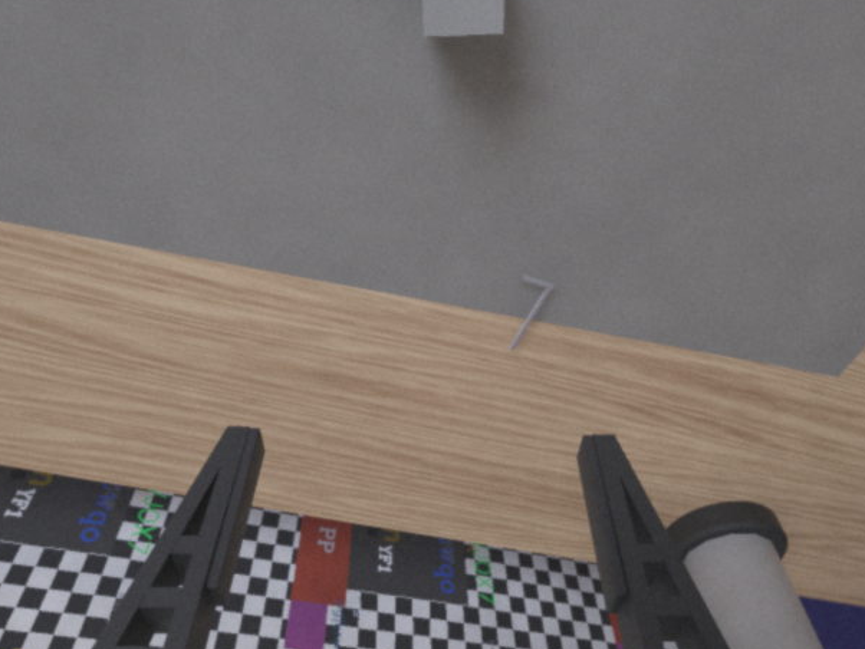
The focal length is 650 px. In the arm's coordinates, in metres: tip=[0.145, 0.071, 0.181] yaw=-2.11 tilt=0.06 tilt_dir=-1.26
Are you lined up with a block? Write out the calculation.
Block: at (463, 0)
Where the gripper would land: (415, 120)
Gap right in the image ≈ 0.016 m
Gap up in the image ≈ 0.056 m
Image right, in the arm's axes = (cos(yaw), sin(yaw)) = (cos(-2.11), sin(-2.11)) = (-0.513, -0.858)
Image up, in the arm's axes = (-sin(yaw), cos(yaw)) = (0.858, -0.513)
Move = gap right × image right + gap up × image up = 0.016 × (-0.513, -0.858) + 0.056 × (0.858, -0.513) = (0.040, -0.042) m
New position = tip + move = (0.145, 0.071) + (0.040, -0.042) = (0.185, 0.029) m
Length of the move = √(0.040² + (-0.042)²) = 0.058 m
Lined up (within 0.02 m)? 0.058 ≥ 0.02, so no
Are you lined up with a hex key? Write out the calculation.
Hex key: at (535, 309)
Where the gripper would land: (415, 120)
Gap right in the image ≈ 0.066 m
Gap up in the image ≈ -0.104 m
Image right, in the arm's axes = (cos(yaw), sin(yaw)) = (cos(-2.11), sin(-2.11)) = (-0.513, -0.858)
Image up, in the arm's axes = (-sin(yaw), cos(yaw)) = (0.858, -0.513)
Move = gap right × image right + gap up × image up = 0.066 × (-0.513, -0.858) + (-0.104) × (0.858, -0.513) = (-0.123, -0.003) m
New position = tip + move = (0.145, 0.071) + (-0.123, -0.003) = (0.022, 0.068) m
Length of the move = √((-0.123)² + (-0.003)²) = 0.123 m
Lined up (within 0.02 m)? 0.123 ≥ 0.02, so no
